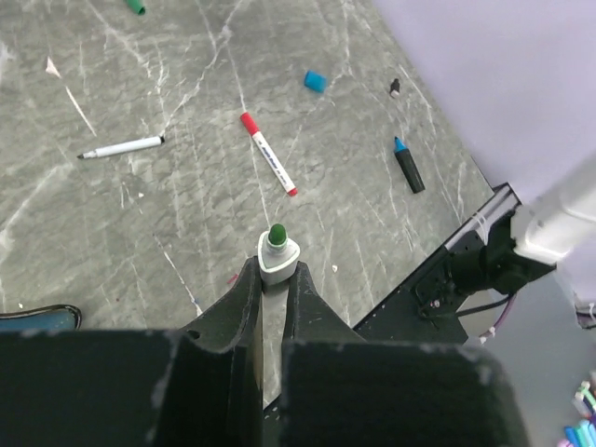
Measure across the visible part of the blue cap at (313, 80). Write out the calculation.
True span ≈ 3.4 cm
Edge pixels: (305, 76), (325, 86)
Apparent span = √((325 - 305)² + (86 - 76)²) = 22 px
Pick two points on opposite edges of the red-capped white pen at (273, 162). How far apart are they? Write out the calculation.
True span ≈ 12.4 cm
Edge pixels: (242, 113), (294, 195)
Apparent span = √((294 - 242)² + (195 - 113)²) = 97 px
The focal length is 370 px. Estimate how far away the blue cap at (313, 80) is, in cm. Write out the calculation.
Depth = focal length × true span / apparent span = 370 × 3.4 / 22 = 57.2 cm
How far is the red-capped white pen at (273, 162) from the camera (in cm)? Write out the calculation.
Depth = focal length × true span / apparent span = 370 × 12.4 / 97 = 47.3 cm
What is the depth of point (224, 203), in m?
0.422
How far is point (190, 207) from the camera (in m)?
0.401
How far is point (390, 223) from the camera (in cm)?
54.1
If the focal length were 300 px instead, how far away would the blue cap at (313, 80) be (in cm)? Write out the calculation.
Depth = focal length × true span / apparent span = 300 × 3.4 / 22 = 46.4 cm
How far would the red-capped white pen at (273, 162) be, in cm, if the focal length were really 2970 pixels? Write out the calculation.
Depth = focal length × true span / apparent span = 2970 × 12.4 / 97 = 379.7 cm
